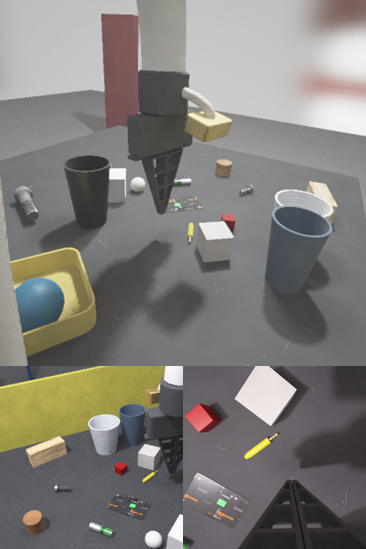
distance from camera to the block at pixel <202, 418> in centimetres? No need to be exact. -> 16 cm
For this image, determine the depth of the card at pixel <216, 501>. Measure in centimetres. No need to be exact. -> 21 cm
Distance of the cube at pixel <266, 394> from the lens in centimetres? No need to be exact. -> 14 cm
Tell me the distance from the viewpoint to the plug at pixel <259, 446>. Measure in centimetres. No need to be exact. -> 18 cm
